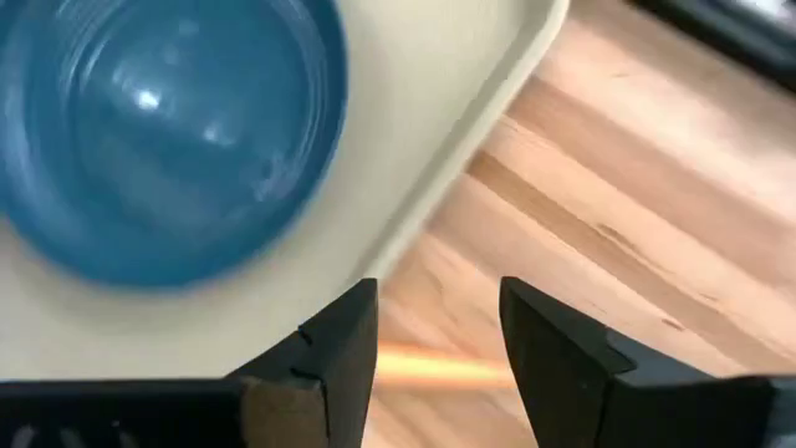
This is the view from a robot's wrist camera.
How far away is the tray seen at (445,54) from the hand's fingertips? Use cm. 19.7 cm
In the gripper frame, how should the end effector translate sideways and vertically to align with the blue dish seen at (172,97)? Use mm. left: 173 mm, up: 40 mm
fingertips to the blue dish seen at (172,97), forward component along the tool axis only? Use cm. 19.7 cm
